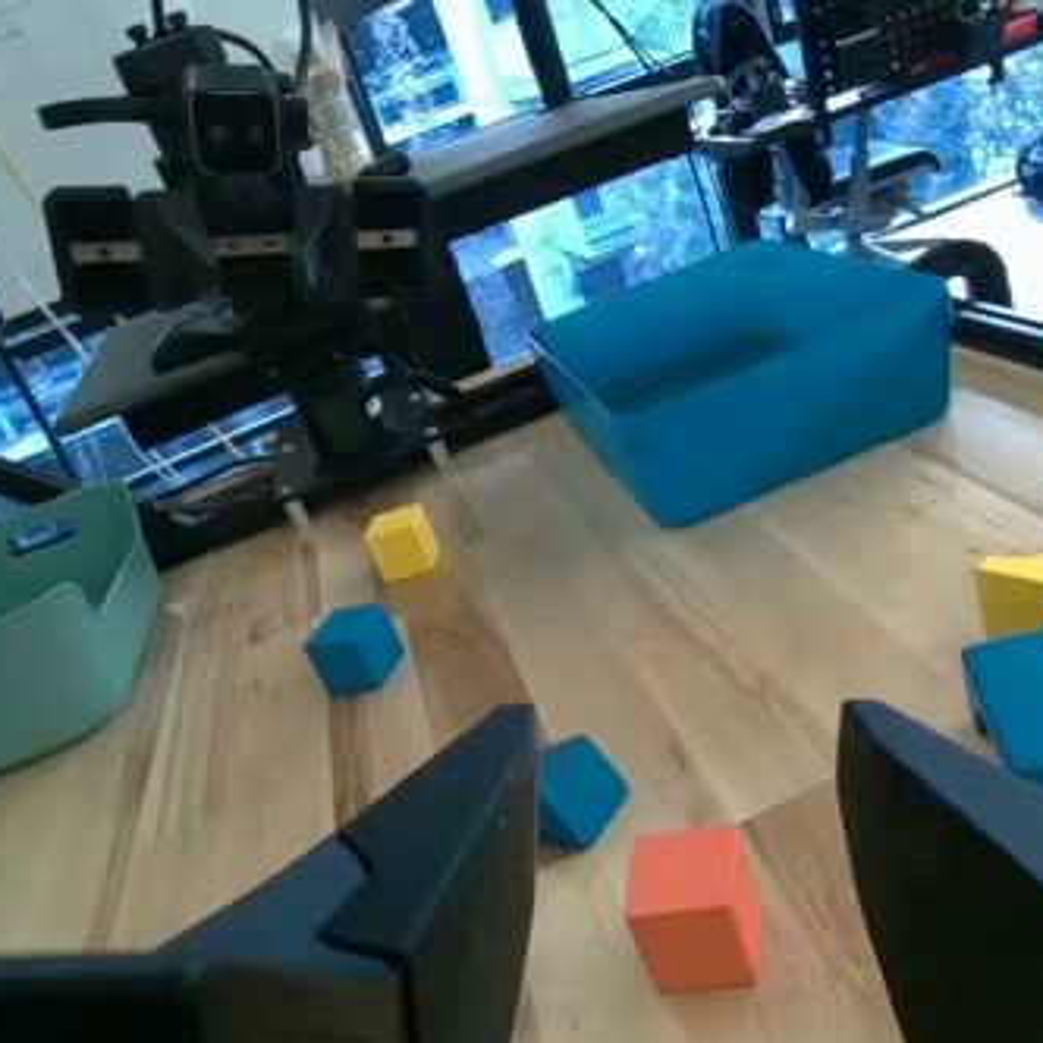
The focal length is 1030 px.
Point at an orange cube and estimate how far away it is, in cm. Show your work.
Location: (692, 893)
Edges: (684, 834), (700, 988)
Size in pixels = sqrt((700 - 684)^2 + (988 - 834)^2) = 155 px
Actual size ≈ 4.0 cm
Depth = focal length * actual size / size in pixels = 1030 * 4.0 / 155 = 26.6 cm
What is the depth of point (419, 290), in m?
0.593
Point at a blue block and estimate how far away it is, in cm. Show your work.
Location: (579, 780)
Edges: (579, 850), (586, 740)
Size in pixels = sqrt((586 - 579)^2 + (850 - 740)^2) = 110 px
Actual size ≈ 3.6 cm
Depth = focal length * actual size / size in pixels = 1030 * 3.6 / 110 = 33.7 cm
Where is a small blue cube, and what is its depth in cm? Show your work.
Location: (356, 645)
Edges: (336, 611), (375, 690)
Size in pixels = sqrt((375 - 336)^2 + (690 - 611)^2) = 88 px
Actual size ≈ 4.0 cm
Depth = focal length * actual size / size in pixels = 1030 * 4.0 / 88 = 46.8 cm
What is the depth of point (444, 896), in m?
0.067
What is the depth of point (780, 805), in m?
0.327
